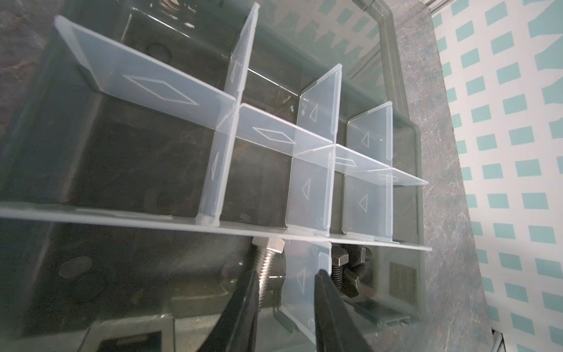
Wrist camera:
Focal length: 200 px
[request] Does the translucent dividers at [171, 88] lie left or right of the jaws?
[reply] Left.
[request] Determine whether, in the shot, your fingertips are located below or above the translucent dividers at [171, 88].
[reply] Below.
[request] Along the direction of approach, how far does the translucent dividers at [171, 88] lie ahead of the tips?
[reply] Approximately 0.049 metres.
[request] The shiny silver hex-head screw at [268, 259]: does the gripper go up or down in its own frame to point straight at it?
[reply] Down.
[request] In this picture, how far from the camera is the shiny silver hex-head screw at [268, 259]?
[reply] Approximately 0.142 metres.
